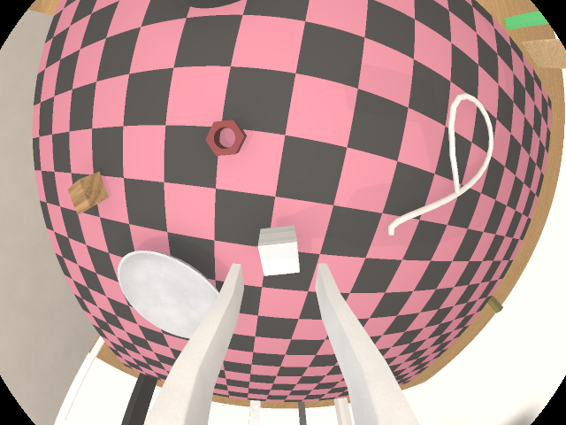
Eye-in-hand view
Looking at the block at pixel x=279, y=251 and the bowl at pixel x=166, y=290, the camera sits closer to the block.
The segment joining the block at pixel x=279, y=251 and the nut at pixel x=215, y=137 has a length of 99 mm.
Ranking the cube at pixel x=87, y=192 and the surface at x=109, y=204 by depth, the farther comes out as the surface at x=109, y=204.
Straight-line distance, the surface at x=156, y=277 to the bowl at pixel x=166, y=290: 22 mm.
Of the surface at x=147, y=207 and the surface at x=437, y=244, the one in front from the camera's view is the surface at x=147, y=207.
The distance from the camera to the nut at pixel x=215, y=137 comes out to 139 mm.
